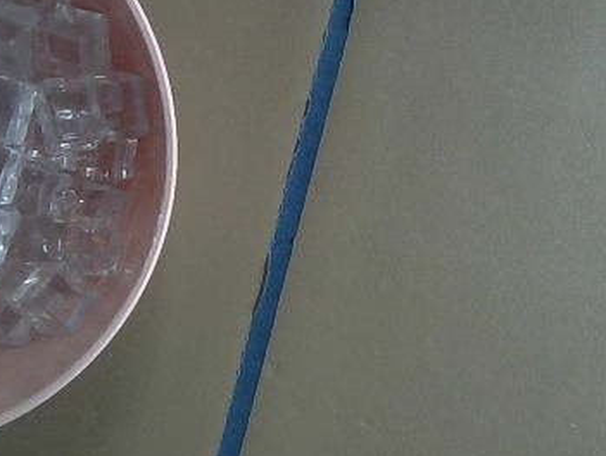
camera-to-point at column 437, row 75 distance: 36cm
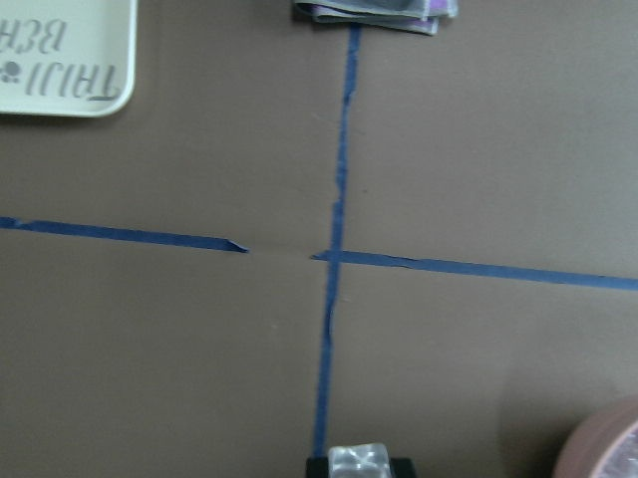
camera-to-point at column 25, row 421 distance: 38cm
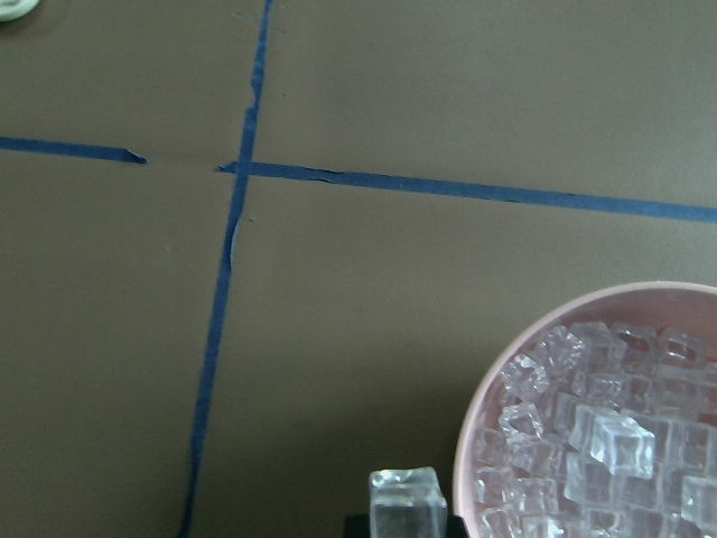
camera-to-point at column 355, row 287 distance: 36cm
